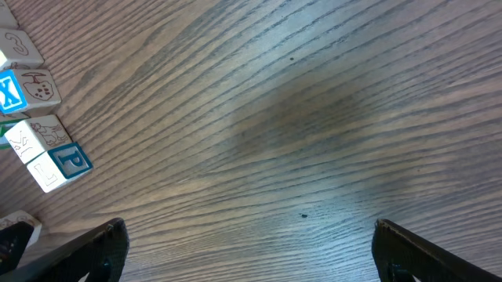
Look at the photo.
Prompt: remaining TCP advance to the blue block near x=12, y=100? Measure in centimeters. Roughly is fine. Use a full sentence.
Response: For the fingertips to be even with the blue block near x=12, y=100, the arm must advance 12 cm.

Prompt: Should you shift left or right to be lined up with the blue block near x=12, y=100? Use a full sentence.
Response: To center on the blue block near x=12, y=100, the arm must translate left.

